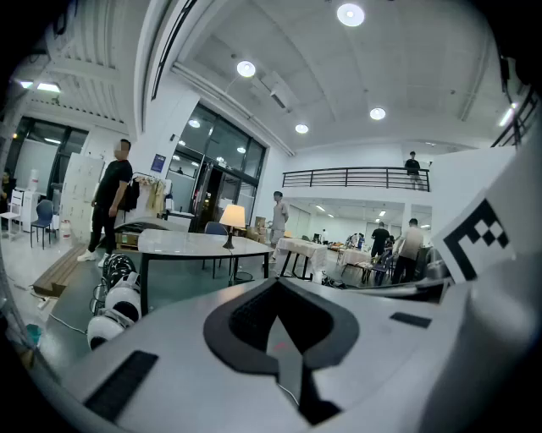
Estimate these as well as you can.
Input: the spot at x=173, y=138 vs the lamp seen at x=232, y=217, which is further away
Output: That's the spot at x=173, y=138.
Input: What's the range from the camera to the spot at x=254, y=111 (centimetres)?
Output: About 411.0 centimetres from the camera.
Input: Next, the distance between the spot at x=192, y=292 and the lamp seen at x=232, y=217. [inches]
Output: Around 45.3 inches.
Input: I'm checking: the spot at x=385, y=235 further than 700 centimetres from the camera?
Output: no
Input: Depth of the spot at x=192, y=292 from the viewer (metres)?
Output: 1.255 metres.
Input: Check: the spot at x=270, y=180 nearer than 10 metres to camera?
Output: yes
